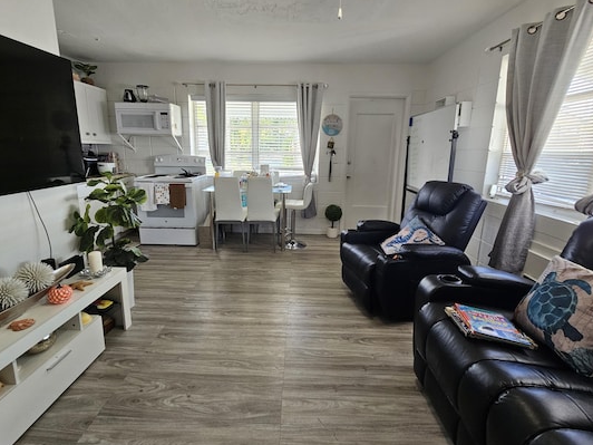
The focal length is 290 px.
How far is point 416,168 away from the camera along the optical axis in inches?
152

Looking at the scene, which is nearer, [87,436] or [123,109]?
[87,436]

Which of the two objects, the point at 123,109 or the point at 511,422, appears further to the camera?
the point at 123,109

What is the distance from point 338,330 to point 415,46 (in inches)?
128

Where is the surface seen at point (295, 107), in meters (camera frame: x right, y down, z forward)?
(-0.01, -1.70, 4.18)

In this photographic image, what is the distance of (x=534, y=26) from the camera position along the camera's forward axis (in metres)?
2.04

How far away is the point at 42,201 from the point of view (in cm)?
178

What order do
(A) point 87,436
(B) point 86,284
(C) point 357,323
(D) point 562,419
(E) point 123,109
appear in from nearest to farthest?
(D) point 562,419 → (A) point 87,436 → (B) point 86,284 → (C) point 357,323 → (E) point 123,109

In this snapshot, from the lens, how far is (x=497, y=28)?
262 centimetres

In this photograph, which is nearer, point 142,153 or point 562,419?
point 562,419

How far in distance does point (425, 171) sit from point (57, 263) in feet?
12.3

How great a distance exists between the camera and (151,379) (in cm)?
166

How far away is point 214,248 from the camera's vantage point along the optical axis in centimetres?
374

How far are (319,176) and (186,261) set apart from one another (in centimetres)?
225

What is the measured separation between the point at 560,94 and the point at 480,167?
0.96 m

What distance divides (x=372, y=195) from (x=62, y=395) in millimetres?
4145

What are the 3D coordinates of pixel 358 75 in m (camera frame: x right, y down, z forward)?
(0.88, -2.11, 4.06)

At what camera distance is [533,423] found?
3.06 feet

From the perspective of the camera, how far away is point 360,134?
171 inches

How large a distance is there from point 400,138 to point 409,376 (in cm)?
345

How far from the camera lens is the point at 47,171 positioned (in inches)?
63.5

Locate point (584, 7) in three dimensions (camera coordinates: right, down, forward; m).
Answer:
(1.69, -1.27, 1.72)

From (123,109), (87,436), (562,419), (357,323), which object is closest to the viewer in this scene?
(562,419)
